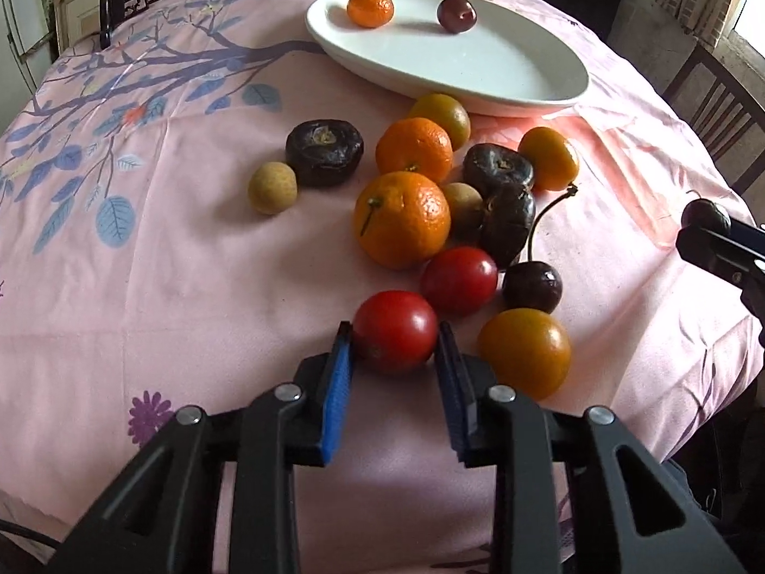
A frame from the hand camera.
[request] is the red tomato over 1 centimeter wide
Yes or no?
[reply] yes
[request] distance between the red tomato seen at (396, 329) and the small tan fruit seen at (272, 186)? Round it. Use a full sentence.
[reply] Measured point to point, the red tomato and the small tan fruit are 9 centimeters apart.
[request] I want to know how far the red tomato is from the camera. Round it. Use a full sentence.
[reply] The red tomato has a depth from the camera of 11 centimeters.
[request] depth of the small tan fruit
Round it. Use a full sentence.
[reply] In this image, the depth of the small tan fruit is roughly 14 centimeters.
